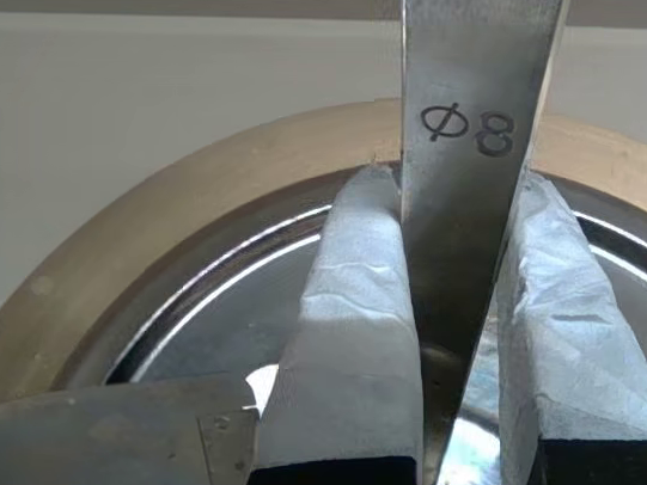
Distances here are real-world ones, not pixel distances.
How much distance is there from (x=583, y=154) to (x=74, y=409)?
7.02 inches

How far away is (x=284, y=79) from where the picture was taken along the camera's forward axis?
0.287m

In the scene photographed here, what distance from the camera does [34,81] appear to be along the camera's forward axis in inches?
11.23

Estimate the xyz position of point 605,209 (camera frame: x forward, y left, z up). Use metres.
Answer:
(0.251, -0.093, 0.011)

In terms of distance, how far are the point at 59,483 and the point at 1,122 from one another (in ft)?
0.460

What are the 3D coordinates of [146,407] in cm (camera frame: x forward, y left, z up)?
(20.9, 4.6, -4.4)

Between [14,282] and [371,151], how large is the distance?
12.0 cm

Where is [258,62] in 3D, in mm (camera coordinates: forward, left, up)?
(291, 23, 67)

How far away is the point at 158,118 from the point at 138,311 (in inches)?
3.09

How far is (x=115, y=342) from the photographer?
22.8 cm

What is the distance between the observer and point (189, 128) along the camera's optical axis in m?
0.276

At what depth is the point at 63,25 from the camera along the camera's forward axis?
0.298 m

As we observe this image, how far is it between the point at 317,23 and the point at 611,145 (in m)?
0.119

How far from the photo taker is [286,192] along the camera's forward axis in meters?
0.252

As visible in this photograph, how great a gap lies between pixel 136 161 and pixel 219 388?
9.1 cm

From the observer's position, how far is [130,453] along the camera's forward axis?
20.1cm

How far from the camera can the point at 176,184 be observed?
0.839 ft

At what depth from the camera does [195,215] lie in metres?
0.249
